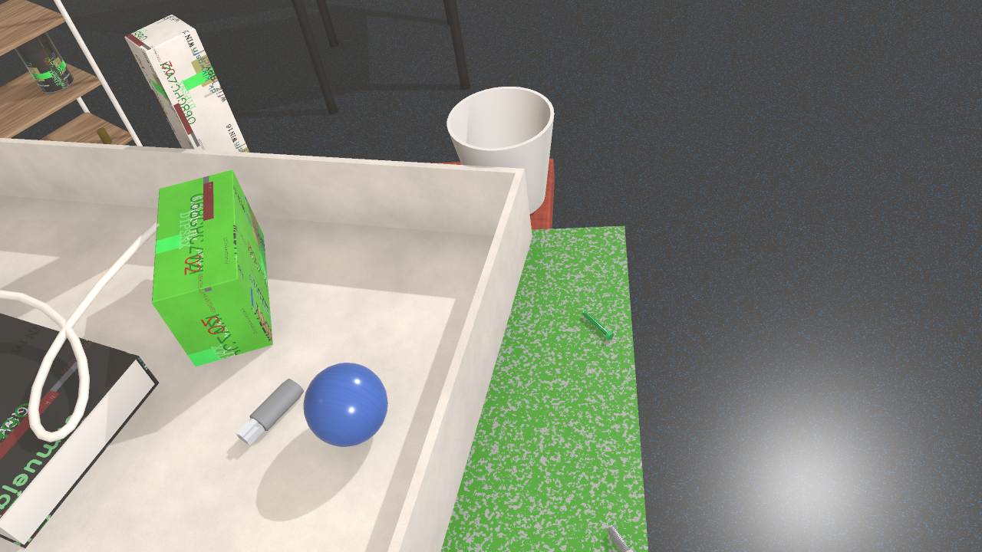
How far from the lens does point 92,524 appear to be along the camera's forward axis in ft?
1.675

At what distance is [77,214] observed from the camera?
74.9 cm

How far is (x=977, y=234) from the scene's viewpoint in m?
1.540

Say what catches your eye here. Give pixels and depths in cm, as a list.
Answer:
- ball (345,404): 49.0 cm

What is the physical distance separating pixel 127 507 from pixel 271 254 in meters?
0.243

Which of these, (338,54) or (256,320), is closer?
(256,320)

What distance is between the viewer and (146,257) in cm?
69.1

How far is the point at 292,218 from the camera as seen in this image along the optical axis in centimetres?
70.3

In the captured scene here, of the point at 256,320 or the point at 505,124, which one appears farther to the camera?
the point at 505,124

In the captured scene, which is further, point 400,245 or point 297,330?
point 400,245

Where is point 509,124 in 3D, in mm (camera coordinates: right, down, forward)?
(17, -137, 682)

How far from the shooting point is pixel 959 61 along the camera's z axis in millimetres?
1944

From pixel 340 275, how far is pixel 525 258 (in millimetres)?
158

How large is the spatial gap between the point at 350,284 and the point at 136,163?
0.804 ft

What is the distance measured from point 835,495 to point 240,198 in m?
1.037

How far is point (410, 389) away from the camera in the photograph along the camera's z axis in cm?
55.5

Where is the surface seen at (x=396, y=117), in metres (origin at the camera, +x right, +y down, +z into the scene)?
(-0.261, -0.436, 2.083)

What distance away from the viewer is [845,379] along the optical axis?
4.427ft
